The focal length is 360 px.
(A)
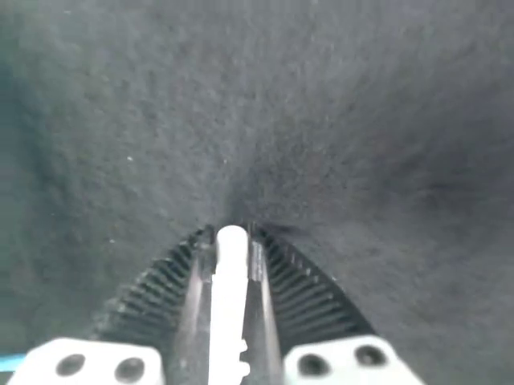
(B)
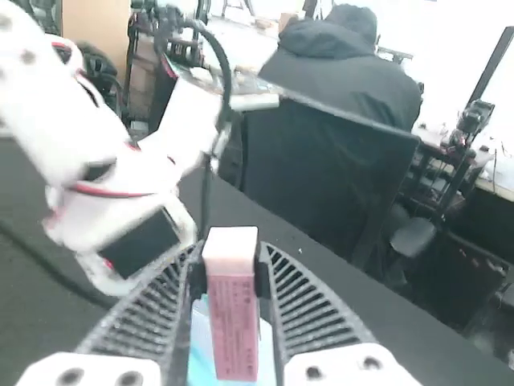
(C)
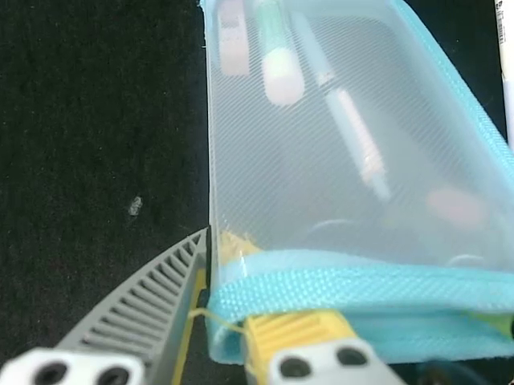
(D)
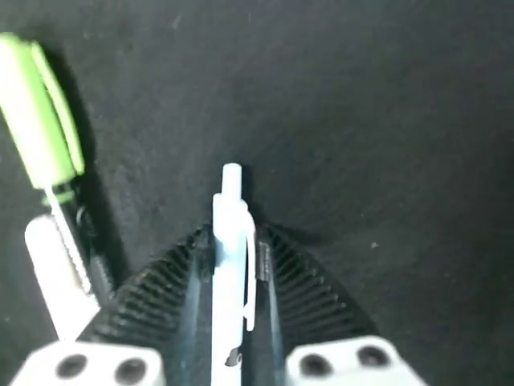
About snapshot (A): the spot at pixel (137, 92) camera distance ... 4 inches
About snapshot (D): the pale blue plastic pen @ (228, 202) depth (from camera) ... 5 inches
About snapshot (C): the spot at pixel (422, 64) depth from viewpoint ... 8 inches
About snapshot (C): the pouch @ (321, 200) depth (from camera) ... 7 inches
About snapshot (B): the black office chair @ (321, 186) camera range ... 31 inches
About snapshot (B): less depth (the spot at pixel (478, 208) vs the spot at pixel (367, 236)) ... The spot at pixel (367, 236)
